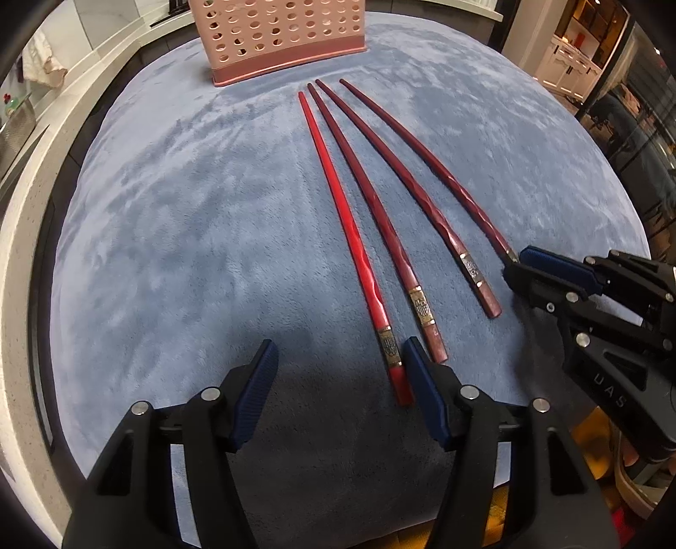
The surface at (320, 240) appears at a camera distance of 6 inches.
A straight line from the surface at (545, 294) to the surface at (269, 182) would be 7 inches long.
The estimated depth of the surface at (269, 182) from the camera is 6 inches.
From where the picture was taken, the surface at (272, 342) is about 4 inches away.
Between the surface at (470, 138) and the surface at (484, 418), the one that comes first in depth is the surface at (484, 418).
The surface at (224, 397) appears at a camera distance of 3 inches.
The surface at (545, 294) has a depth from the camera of 4 inches.
